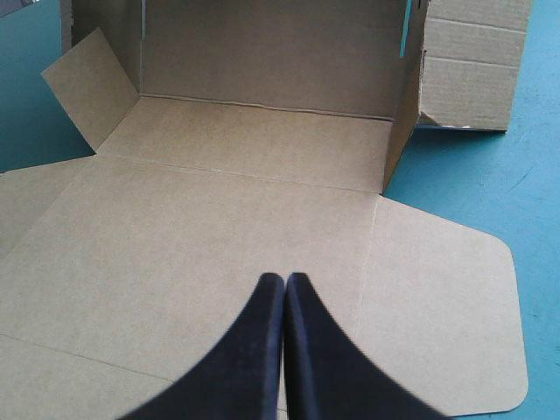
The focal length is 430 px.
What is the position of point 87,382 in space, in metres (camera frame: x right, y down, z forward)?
(-0.118, 0.118, 0.268)

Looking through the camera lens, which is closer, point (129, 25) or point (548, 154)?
point (548, 154)

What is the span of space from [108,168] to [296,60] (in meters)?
0.21

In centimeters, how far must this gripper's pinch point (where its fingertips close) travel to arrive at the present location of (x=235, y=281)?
19.4

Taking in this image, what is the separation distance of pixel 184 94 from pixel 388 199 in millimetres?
258

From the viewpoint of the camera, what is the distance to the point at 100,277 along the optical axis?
32.1cm

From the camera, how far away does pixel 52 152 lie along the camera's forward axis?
1.410 ft

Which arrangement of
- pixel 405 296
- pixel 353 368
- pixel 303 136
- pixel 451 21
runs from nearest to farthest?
pixel 353 368, pixel 405 296, pixel 451 21, pixel 303 136

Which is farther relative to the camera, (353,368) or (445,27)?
(445,27)

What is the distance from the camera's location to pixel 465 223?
13.21 inches

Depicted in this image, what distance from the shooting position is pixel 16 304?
0.31 meters

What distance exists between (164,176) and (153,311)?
0.14 m

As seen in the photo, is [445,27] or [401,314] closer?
[401,314]

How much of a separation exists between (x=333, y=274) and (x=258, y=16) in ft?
0.87

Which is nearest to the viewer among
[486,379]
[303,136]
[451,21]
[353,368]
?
[353,368]

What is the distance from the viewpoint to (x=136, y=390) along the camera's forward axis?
263 mm

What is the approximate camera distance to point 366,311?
28.9cm

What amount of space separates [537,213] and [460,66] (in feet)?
0.45

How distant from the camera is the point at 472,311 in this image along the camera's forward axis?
0.934 feet

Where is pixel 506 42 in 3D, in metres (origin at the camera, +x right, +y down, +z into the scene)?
(0.193, -0.125, 0.371)

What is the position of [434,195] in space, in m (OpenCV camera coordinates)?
(0.128, 0.005, 0.358)

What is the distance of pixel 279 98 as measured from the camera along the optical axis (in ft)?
1.50

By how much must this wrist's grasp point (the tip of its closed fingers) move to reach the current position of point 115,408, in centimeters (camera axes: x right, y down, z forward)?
(-9.7, 9.6, 13.4)

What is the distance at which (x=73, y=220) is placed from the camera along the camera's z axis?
36.3 centimetres

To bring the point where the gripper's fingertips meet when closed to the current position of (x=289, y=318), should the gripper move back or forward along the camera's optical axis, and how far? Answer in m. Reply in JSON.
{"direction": "back", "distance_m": 0.027}

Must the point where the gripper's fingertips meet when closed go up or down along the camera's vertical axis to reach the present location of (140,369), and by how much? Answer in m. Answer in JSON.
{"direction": "down", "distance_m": 0.080}

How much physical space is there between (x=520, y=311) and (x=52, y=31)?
660 mm
